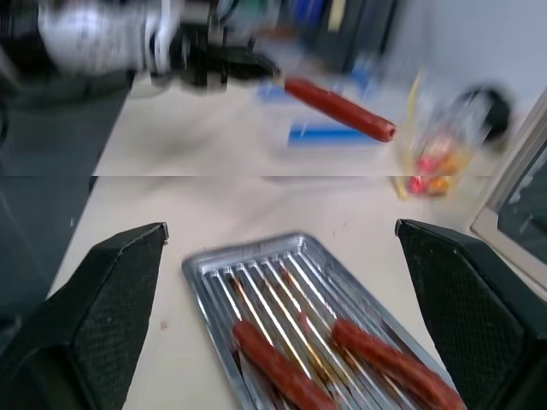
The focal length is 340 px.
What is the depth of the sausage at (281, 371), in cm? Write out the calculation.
Physical size ≈ 1.7 cm
Edge pixels: (272, 381), (290, 362)
Size in the image = √((290 − 272)² + (381 − 362)²) = 26 px
Depth = focal length × physical size / size in the image = 340 × 1.7 / 26 = 22.2 cm
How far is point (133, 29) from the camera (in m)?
0.313
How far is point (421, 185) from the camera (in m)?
0.482
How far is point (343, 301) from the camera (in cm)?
29.0
